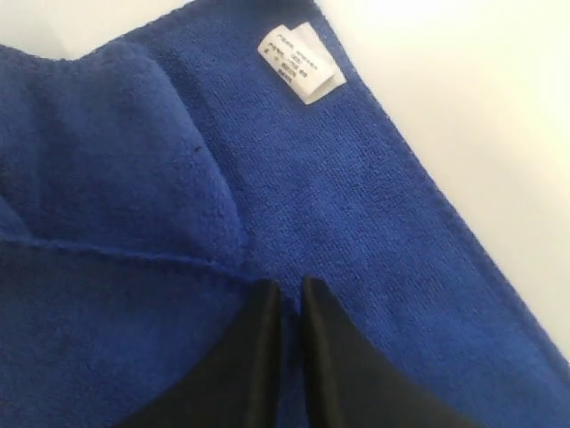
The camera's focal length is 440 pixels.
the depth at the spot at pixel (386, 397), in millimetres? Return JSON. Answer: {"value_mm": 66}
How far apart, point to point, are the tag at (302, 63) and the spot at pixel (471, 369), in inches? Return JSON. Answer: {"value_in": 4.0}
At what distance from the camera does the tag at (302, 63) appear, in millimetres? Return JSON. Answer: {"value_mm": 139}
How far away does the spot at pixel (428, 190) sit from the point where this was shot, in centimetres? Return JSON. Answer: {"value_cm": 13.4}
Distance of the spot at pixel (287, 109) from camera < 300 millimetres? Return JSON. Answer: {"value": true}
